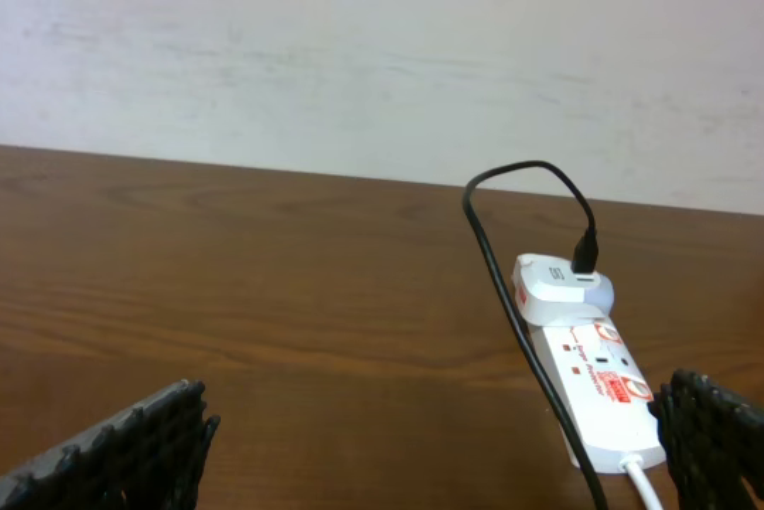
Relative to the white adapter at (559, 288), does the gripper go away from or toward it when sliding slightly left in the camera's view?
away from
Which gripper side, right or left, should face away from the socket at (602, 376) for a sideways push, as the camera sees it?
left
